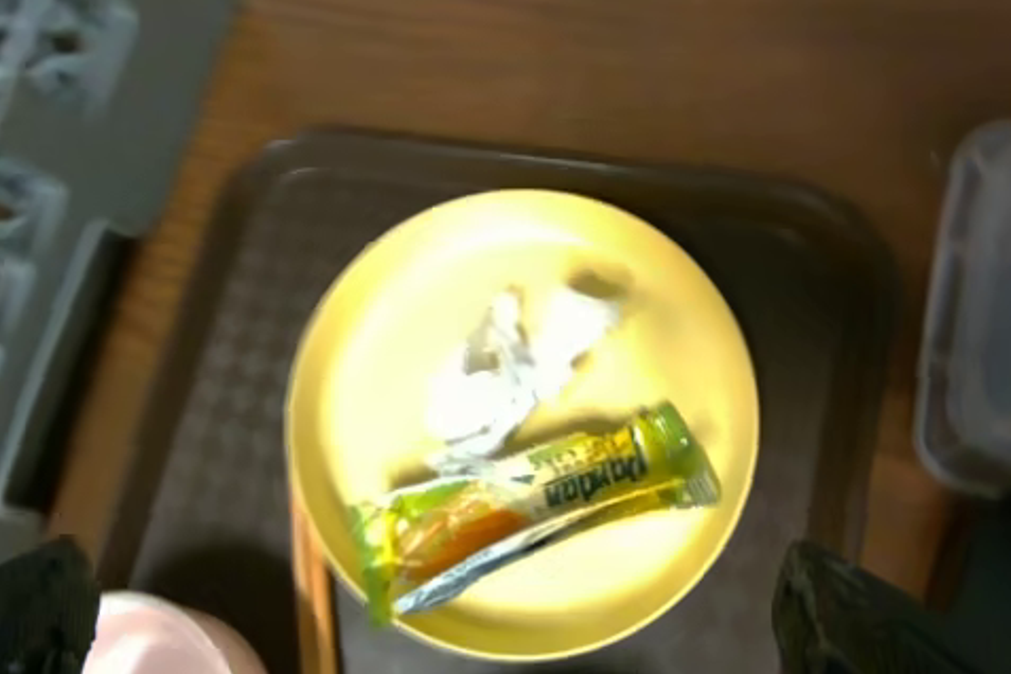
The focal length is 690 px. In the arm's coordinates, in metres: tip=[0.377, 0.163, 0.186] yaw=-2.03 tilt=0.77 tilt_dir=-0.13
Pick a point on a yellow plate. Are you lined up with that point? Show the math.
Yellow plate: at (388, 333)
Spot straight below the gripper: (568, 572)
Offset right in the picture ≈ -0.070 m
Offset up in the picture ≈ 0.097 m
Picture right, in the arm's axes = (cos(yaw), sin(yaw)) = (cos(-2.03), sin(-2.03)) = (-0.443, -0.896)
Picture up, in the arm's axes = (-sin(yaw), cos(yaw)) = (0.896, -0.443)
Move = offset right × picture right + offset up × picture up = -0.070 × (-0.443, -0.896) + 0.097 × (0.896, -0.443) = (0.118, 0.020) m
New position = tip + move = (0.377, 0.163) + (0.118, 0.020) = (0.495, 0.183) m
Length of the move = √(0.118² + 0.020²) = 0.120 m
Lined up (within 0.02 m)? 0.120 ≥ 0.02, so no
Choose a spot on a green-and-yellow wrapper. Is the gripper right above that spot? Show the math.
Green-and-yellow wrapper: at (539, 499)
Spot straight below the gripper: (568, 572)
Offset right in the picture ≈ -0.007 m
Offset up in the picture ≈ 0.026 m
Picture right, in the arm's axes = (cos(yaw), sin(yaw)) = (cos(-2.03), sin(-2.03)) = (-0.443, -0.896)
Picture up, in the arm's axes = (-sin(yaw), cos(yaw)) = (0.896, -0.443)
Move = offset right × picture right + offset up × picture up = -0.007 × (-0.443, -0.896) + 0.026 × (0.896, -0.443) = (0.026, -0.005) m
New position = tip + move = (0.377, 0.163) + (0.026, -0.005) = (0.403, 0.158) m
Length of the move = √(0.026² + (-0.005)²) = 0.026 m
Lined up (within 0.02 m)? 0.026 ≥ 0.02, so no
